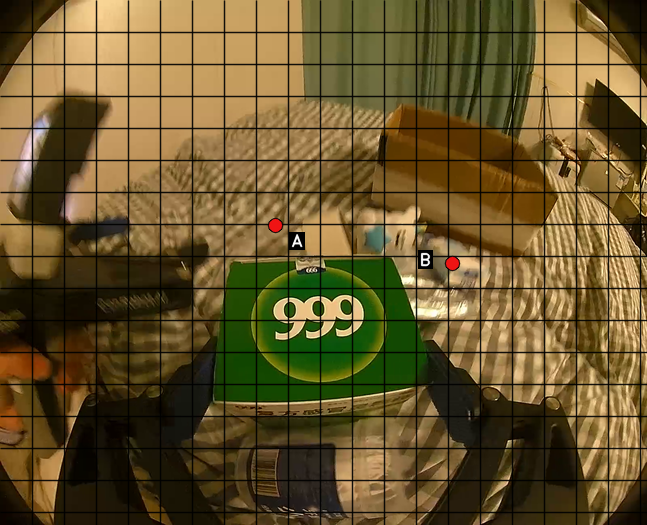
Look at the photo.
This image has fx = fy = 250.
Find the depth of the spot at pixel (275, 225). approximately 0.315 metres
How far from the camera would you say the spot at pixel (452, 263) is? approximately 0.202 metres
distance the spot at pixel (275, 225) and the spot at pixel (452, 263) approximately 0.217 metres
